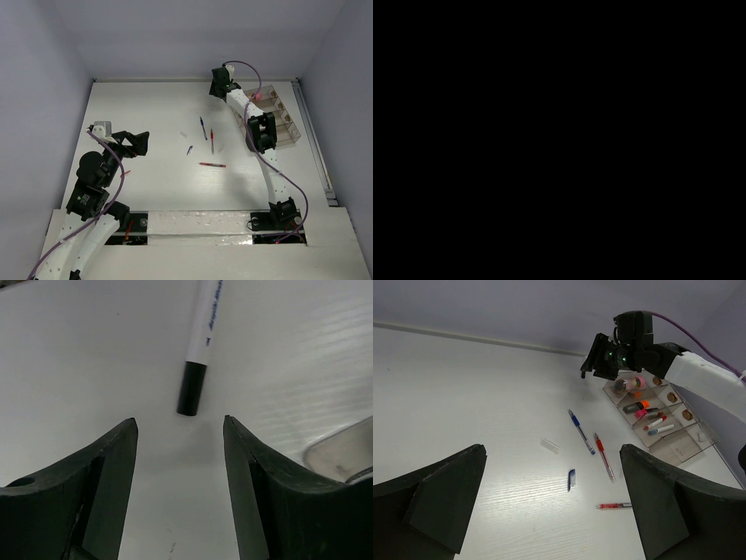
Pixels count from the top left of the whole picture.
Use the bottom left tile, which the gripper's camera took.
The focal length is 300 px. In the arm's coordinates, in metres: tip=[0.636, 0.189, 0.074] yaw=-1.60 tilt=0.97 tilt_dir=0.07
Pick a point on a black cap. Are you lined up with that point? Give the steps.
Black cap: at (191, 389)
Spot straight below the gripper: (190, 421)
Offset right in the image ≈ 0.001 m
Offset up in the image ≈ 0.019 m
Image right, in the arm's axes = (cos(yaw), sin(yaw)) = (cos(-1.60), sin(-1.60)) = (-0.029, -1.000)
Image up, in the arm's axes = (-sin(yaw), cos(yaw)) = (1.000, -0.029)
Move = offset right × image right + offset up × image up = 0.001 × (-0.029, -1.000) + 0.019 × (1.000, -0.029) = (0.019, -0.002) m
Goal = tip + move = (0.636, 0.189) + (0.019, -0.002) = (0.655, 0.187) m
Distance to move = √(0.019² + (-0.002)²) = 0.019 m
Lined up (within 0.02 m)? 0.019 < 0.02, so yes
